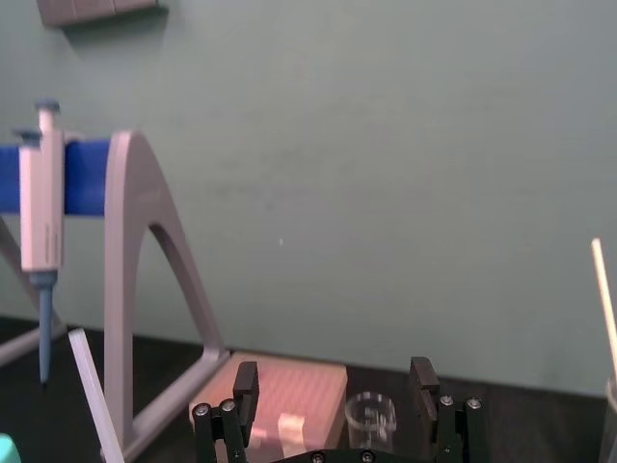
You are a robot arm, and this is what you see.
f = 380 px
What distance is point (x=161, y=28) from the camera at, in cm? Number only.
68.3
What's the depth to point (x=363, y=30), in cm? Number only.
58.6
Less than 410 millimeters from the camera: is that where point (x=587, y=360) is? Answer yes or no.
no
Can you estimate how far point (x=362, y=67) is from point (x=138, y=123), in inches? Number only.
17.9
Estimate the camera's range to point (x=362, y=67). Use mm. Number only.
601
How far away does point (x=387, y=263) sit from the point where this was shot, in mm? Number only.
675
